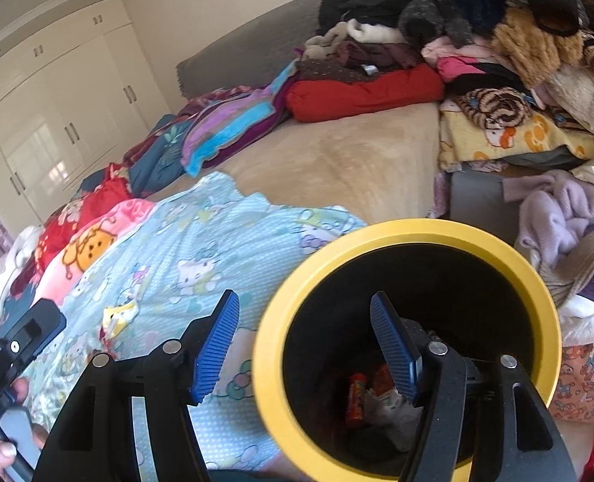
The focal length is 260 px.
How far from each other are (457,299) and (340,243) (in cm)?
16.5

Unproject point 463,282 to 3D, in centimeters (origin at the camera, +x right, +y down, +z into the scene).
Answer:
(18.8, 4.9, 24.8)

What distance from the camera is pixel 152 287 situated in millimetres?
406

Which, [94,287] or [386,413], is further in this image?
[94,287]

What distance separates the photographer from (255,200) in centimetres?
45.3

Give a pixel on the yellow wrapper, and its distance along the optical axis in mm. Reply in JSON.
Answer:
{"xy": [117, 318], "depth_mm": 341}

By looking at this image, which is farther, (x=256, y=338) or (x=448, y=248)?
(x=448, y=248)

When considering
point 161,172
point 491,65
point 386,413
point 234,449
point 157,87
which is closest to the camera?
point 234,449

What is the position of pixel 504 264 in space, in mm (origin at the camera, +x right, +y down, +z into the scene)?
(199, 25, 190)

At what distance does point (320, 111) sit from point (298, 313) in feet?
2.20

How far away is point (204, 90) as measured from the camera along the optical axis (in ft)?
5.79

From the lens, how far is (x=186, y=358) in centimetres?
7.6

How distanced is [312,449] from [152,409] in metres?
0.14

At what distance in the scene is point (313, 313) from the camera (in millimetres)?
266

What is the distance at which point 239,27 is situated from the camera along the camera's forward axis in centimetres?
136.8

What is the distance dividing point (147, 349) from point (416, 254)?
367 millimetres

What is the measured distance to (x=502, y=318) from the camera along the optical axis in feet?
0.65

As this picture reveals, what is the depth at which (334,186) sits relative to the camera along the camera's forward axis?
0.44 meters

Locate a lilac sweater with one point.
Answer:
[560,212]
